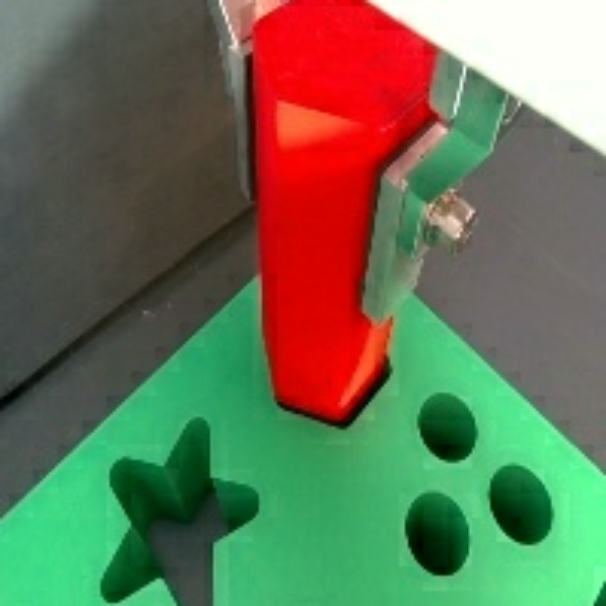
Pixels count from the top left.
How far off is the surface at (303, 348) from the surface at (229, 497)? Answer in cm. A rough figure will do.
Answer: 5cm
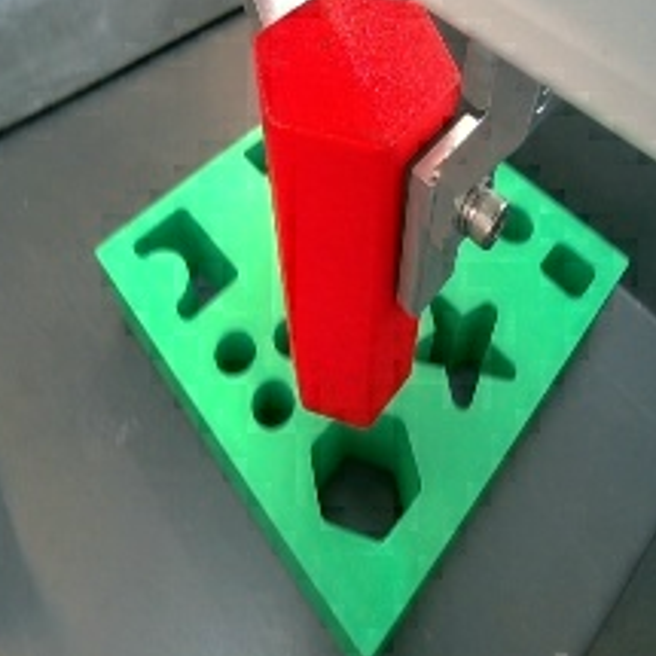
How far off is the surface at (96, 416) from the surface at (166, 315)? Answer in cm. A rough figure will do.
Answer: 8cm
